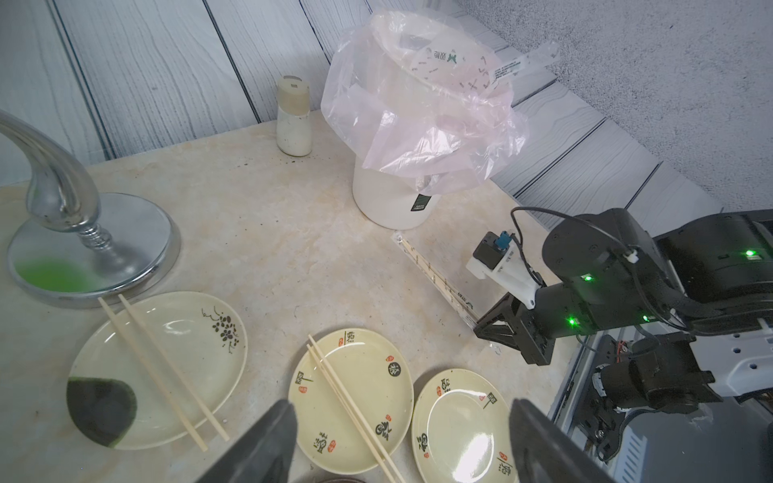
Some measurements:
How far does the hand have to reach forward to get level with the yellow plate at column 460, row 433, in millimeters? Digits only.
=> 152
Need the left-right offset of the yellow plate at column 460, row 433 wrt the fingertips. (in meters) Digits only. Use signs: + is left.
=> -0.083
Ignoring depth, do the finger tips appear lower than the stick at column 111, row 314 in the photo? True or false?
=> True
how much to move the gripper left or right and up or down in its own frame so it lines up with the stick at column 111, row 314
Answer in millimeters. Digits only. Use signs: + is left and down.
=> 306, 95
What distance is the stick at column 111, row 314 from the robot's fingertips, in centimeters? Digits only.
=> 36.3
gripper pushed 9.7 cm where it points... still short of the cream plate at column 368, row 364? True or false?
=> True
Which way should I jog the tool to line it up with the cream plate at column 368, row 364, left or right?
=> left
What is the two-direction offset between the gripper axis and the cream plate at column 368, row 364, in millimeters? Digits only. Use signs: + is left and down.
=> 35, 193
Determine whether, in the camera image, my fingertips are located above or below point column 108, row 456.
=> Above
